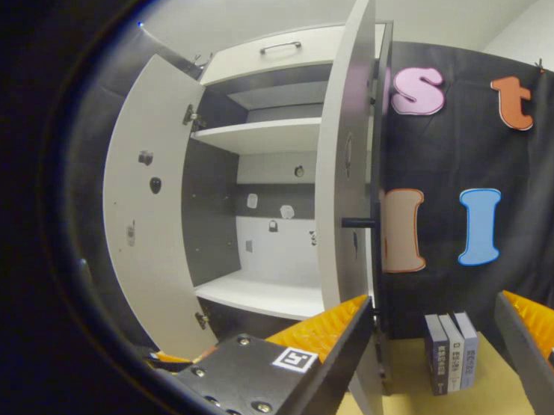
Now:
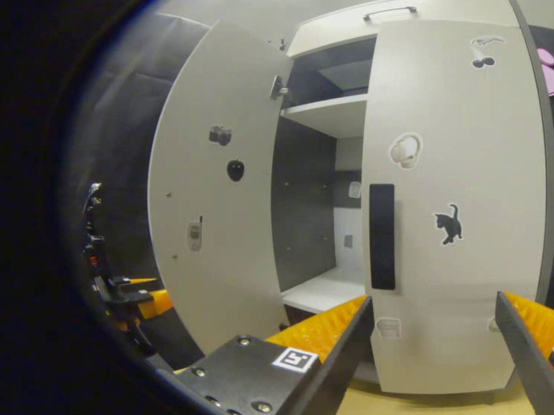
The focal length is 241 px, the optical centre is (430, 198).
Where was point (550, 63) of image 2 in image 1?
[436, 82]
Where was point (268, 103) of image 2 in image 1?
[180, 128]
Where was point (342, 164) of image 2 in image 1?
[244, 178]
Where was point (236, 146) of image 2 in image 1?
[156, 166]
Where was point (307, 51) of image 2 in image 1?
[216, 81]
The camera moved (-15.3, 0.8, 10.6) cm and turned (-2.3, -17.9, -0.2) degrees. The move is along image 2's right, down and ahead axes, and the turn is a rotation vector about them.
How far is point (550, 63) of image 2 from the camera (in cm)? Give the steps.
Same point in image 1: (436, 82)
Lens distortion: too large to triangulate
Estimated depth ≈ 66.9 cm
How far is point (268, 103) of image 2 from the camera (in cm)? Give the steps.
Same point in image 1: (180, 128)
Lens distortion: too large to triangulate
Estimated depth ≈ 38.7 cm
